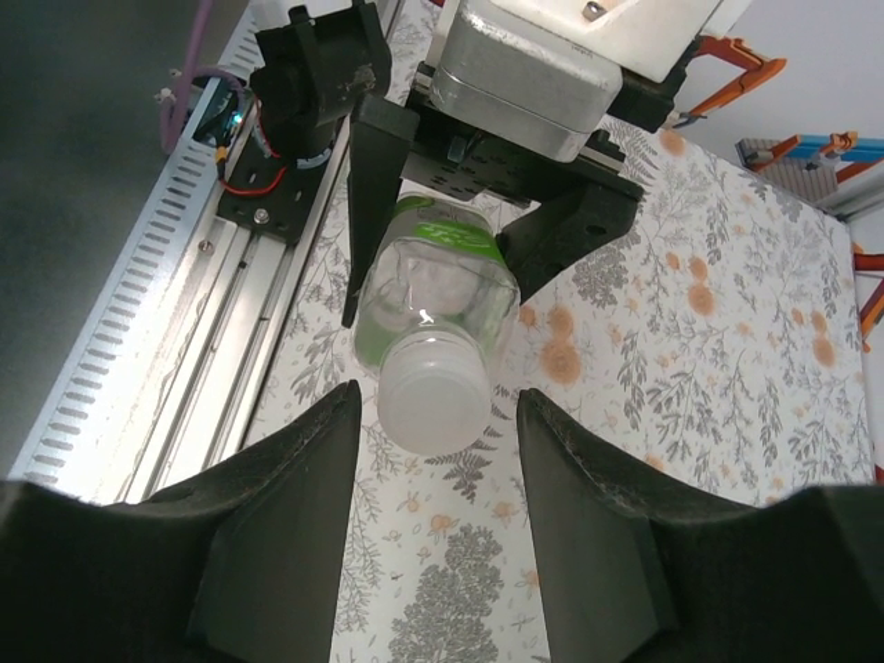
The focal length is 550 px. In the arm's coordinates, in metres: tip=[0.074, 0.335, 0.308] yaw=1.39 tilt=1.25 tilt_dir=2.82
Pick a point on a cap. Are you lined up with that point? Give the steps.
Cap: pixel (435, 401)
Spot straight below the gripper: (438, 399)
Gap right in the image ≈ -0.004 m
Gap up in the image ≈ -0.003 m
Image right, in the arm's axes = (cos(yaw), sin(yaw)) = (cos(1.39), sin(1.39)) = (0.180, 0.984)
Image up, in the arm's axes = (-sin(yaw), cos(yaw)) = (-0.984, 0.180)
Move = gap right × image right + gap up × image up = -0.004 × (0.180, 0.984) + (-0.003) × (-0.984, 0.180) = (0.002, -0.004) m
New position = tip + move = (0.074, 0.335) + (0.002, -0.004) = (0.076, 0.331) m
Length of the move = √(0.002² + (-0.004)²) = 0.004 m
Lined up (within 0.02 m)? 0.004 < 0.02, so yes
